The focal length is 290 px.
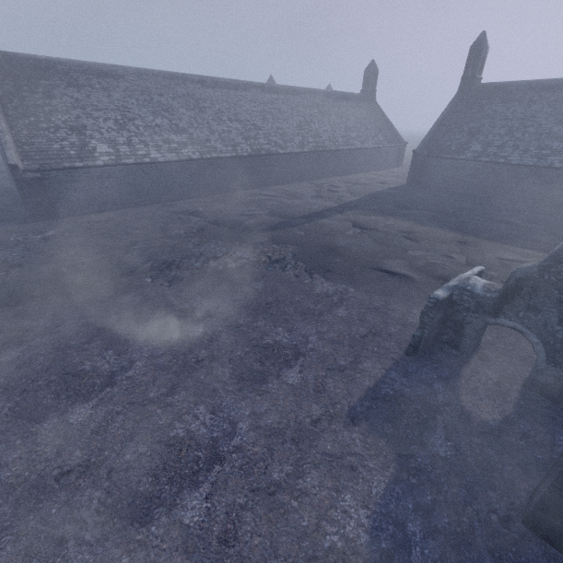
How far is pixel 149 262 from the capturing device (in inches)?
508

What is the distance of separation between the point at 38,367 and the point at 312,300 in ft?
26.3

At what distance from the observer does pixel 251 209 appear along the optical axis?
68.8ft

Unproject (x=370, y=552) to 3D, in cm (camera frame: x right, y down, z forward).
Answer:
(131, 398, 432)

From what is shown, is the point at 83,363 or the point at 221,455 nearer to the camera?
the point at 221,455

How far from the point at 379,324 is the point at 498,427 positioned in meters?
3.80

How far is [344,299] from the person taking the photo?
10522 millimetres

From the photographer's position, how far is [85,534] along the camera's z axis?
4.38 metres

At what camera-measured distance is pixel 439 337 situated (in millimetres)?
8470

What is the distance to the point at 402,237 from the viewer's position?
16.5 metres

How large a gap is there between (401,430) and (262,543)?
11.0 feet

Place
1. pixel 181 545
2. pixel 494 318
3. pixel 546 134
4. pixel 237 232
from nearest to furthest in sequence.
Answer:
pixel 181 545, pixel 494 318, pixel 237 232, pixel 546 134

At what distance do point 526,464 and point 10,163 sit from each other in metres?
23.9

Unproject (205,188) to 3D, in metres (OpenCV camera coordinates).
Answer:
(-6.39, -7.75, 24.52)

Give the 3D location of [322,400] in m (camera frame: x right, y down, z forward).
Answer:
(0.91, 2.70, 6.68)

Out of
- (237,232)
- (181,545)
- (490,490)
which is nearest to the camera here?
(181,545)

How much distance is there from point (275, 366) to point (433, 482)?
12.9 ft

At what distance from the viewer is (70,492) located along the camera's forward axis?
4880 millimetres

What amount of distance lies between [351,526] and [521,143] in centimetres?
3145

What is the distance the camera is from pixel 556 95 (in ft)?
82.5

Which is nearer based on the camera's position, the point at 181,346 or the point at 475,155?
the point at 181,346

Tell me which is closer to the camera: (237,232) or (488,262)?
(488,262)

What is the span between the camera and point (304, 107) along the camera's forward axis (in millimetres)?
33794
